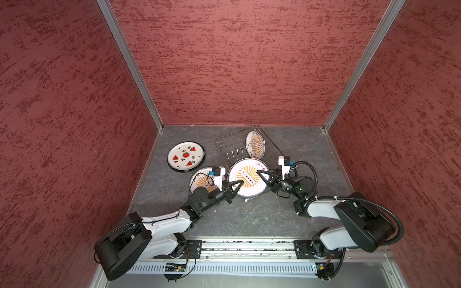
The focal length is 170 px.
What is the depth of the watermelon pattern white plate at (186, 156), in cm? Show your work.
Endpoints: (168, 161), (205, 150)
Physical size ~ 22.2 cm
Apparent size = sqrt((205 - 168)**2 + (161 - 150)**2) = 39 px
Depth = focal length * physical size / apparent size = 170 * 22.2 / 39 = 96.8 cm
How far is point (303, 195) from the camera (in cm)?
67.1
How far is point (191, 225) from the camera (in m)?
0.627
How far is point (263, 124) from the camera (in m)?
1.287
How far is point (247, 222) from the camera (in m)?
0.829
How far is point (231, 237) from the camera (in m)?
0.802
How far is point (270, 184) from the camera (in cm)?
72.2
